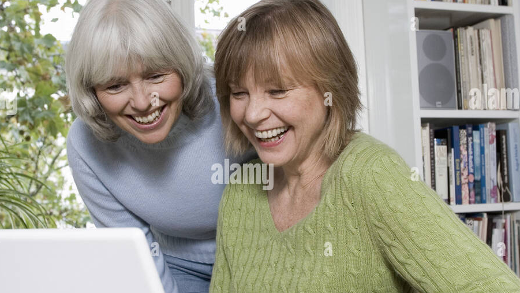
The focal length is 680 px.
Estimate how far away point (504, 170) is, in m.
2.811
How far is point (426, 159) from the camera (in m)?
2.721
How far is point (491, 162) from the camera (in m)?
2.803
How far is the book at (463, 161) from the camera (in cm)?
277.5
